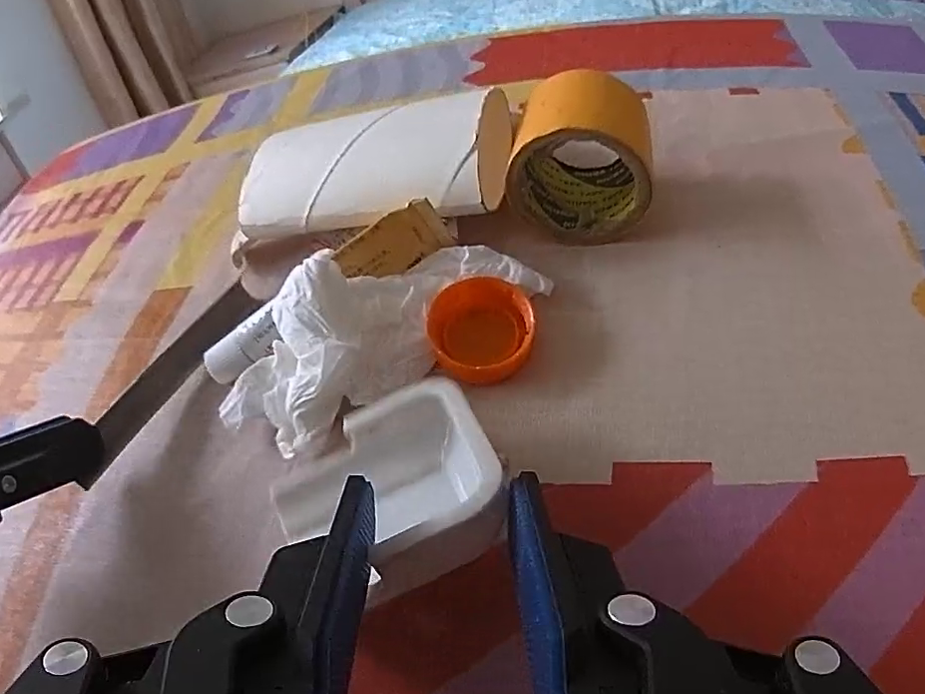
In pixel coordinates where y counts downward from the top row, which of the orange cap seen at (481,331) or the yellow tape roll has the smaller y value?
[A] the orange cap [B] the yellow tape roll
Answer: B
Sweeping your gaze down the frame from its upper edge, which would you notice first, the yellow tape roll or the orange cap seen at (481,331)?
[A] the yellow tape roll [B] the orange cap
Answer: A
